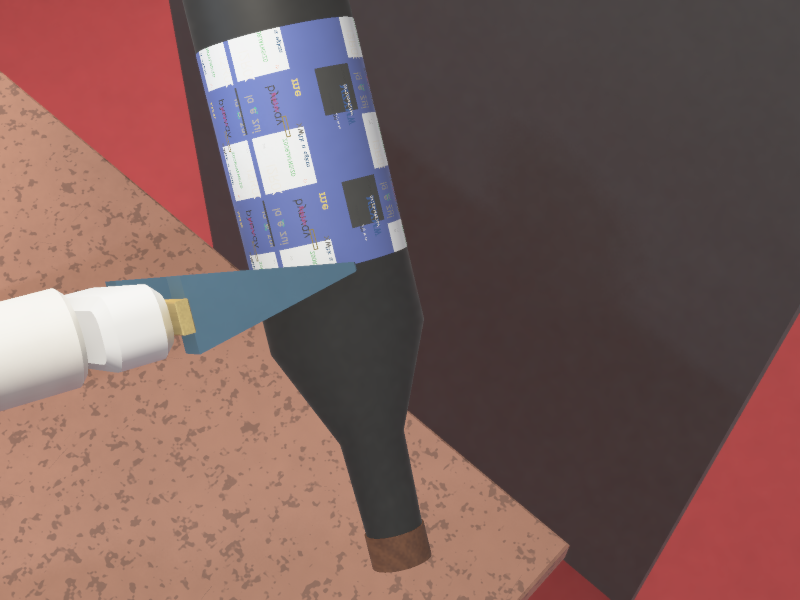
How far does pixel (262, 160) lie from the point of view of this shot?
Roughly 58.7 cm
How far does the bottle at pixel (318, 215) lie from the point of view of this shot?
Roughly 58.6 cm
How far does pixel (51, 14) lie from the point of view of this shot?
Roughly 222.0 cm
How far does pixel (400, 434) lie from the point of view of this shot?
Roughly 62.9 cm
